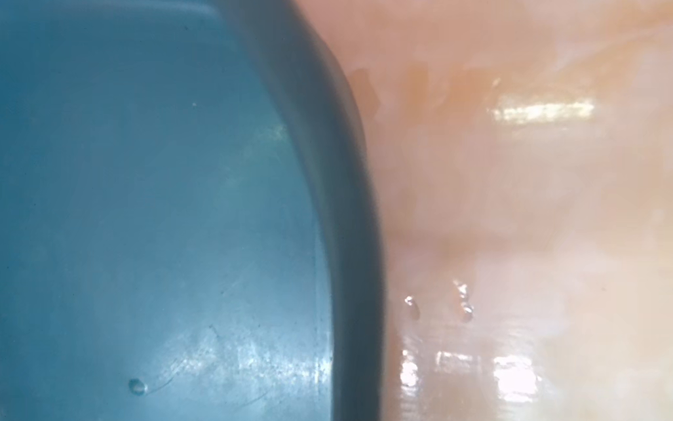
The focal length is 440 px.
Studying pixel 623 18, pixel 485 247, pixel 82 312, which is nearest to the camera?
pixel 623 18

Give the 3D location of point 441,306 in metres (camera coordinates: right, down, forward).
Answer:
(0.029, 0.024, 0.119)

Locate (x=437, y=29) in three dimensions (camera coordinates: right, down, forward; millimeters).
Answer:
(23, -38, 98)

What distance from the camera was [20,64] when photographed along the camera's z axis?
11.5cm

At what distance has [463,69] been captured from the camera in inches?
3.93

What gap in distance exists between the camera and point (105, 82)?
0.365 feet

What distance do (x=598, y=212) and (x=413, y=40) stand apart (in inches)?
2.30

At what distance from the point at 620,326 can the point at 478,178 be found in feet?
0.170

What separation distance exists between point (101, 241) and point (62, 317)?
31 millimetres

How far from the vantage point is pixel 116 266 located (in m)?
0.128

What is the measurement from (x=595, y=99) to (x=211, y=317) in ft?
0.366

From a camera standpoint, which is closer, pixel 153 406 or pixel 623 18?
pixel 623 18

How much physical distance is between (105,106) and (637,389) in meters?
0.155

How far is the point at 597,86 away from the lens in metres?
0.095

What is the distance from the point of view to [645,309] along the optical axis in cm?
10.8

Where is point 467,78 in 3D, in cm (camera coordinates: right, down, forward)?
(3.0, -2.9, 10.0)

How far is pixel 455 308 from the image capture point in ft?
0.388

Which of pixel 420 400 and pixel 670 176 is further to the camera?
pixel 420 400

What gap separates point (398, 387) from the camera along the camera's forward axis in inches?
5.10

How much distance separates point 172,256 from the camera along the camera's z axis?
0.123m

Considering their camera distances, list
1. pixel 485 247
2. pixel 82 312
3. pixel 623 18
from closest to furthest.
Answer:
pixel 623 18 < pixel 485 247 < pixel 82 312

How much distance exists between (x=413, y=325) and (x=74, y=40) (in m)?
0.111
